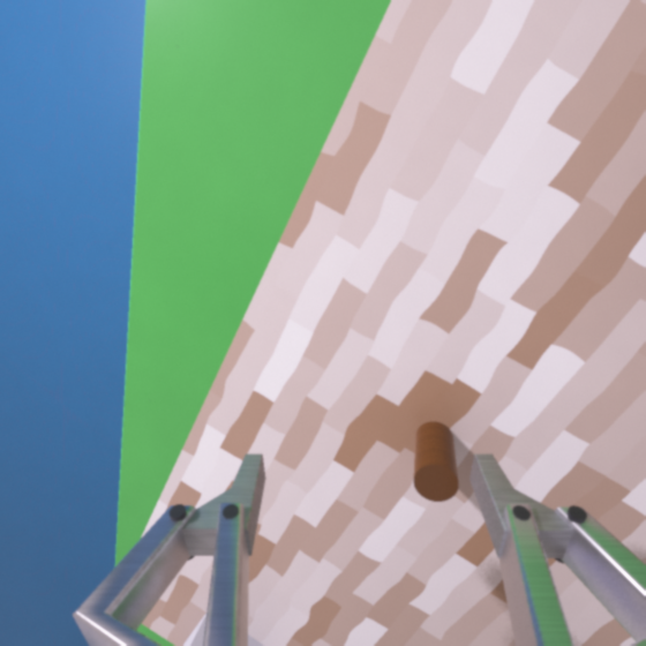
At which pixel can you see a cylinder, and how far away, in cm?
(435, 463), 17.7 cm

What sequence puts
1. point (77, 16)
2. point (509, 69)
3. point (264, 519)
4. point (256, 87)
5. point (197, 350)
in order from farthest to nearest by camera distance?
point (77, 16), point (264, 519), point (197, 350), point (256, 87), point (509, 69)

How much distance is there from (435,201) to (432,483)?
0.394 feet

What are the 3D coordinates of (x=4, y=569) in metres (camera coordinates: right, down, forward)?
(-1.027, 0.793, 1.364)

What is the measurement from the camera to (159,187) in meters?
0.208

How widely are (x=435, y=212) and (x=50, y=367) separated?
1174 mm

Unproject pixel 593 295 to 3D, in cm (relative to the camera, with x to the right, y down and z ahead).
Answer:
(11.3, -1.1, 17.7)

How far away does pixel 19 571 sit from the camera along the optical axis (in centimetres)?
134.9

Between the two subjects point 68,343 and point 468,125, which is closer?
point 468,125

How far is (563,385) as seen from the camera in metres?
0.190

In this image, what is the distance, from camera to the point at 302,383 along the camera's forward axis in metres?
0.220

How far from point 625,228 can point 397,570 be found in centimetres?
20.7

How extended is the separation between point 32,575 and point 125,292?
105.2 cm

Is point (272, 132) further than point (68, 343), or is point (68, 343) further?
point (68, 343)

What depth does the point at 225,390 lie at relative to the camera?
23.2cm

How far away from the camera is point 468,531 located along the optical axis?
22.3cm

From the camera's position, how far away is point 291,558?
25.6cm

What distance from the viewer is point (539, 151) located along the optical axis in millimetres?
167
